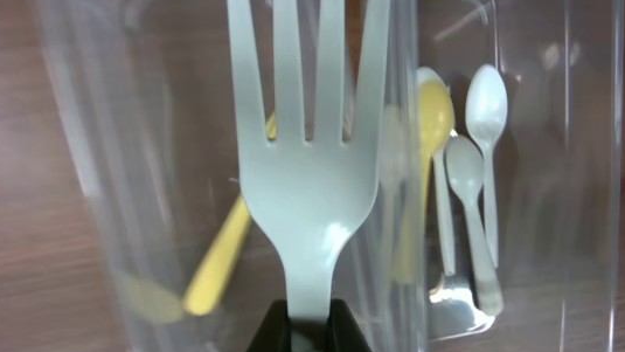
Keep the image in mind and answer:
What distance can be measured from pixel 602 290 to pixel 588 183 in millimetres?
107

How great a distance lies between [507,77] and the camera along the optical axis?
0.324 meters

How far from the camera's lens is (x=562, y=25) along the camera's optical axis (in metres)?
0.330

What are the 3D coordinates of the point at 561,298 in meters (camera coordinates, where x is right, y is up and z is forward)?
(0.233, -0.115, 0.350)

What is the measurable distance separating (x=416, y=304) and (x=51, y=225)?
29.0cm

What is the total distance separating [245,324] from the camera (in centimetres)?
29.6

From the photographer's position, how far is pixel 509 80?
324 mm

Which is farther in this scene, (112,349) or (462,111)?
(462,111)

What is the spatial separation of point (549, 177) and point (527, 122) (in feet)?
0.180

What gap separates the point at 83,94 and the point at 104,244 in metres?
0.108

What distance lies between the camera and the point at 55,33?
0.258 m

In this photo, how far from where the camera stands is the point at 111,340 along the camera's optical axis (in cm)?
27.9

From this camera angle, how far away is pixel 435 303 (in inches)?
12.84

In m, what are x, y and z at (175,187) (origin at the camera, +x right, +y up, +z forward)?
(-0.101, -0.009, 0.280)

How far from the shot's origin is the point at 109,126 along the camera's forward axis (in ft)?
0.881

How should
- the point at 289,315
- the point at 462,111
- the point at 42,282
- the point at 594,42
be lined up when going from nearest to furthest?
the point at 289,315
the point at 42,282
the point at 462,111
the point at 594,42

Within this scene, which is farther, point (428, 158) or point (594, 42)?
point (594, 42)
